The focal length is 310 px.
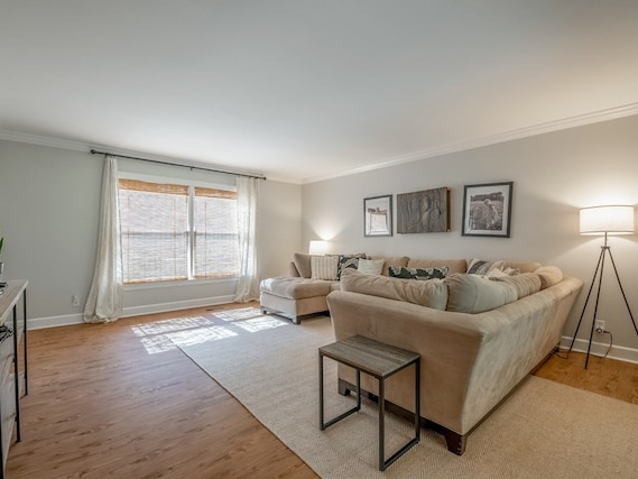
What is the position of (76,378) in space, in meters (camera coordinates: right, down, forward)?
(-2.01, 1.15, 2.53)

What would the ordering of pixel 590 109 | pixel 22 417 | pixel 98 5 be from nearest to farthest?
1. pixel 98 5
2. pixel 22 417
3. pixel 590 109

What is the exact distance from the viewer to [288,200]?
6374mm

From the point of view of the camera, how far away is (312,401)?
2.20 m

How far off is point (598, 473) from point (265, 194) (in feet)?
17.9

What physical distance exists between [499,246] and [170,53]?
3.87 m

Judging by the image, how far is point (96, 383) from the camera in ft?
8.10

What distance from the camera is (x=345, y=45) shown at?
2031 mm

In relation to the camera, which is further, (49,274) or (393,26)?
(49,274)

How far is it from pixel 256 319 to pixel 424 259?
255cm

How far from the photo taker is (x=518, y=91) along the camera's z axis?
8.71 ft

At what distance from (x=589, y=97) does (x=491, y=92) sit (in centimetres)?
90

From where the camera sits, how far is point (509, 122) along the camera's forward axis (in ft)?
11.1

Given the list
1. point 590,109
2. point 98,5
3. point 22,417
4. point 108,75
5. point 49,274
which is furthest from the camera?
point 49,274

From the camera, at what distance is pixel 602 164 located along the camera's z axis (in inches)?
123

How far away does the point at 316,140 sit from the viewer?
3.97 metres

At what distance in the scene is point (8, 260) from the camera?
143 inches

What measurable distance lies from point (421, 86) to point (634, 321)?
2.98 m

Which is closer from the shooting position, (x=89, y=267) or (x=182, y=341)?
(x=182, y=341)

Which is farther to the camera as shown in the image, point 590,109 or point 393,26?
point 590,109

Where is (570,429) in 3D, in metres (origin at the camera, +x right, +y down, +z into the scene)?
(1.53, 1.16, 1.93)

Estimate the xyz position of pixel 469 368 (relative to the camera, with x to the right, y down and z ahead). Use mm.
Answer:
(737, 633, 1539)

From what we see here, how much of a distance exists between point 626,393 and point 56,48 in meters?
4.77
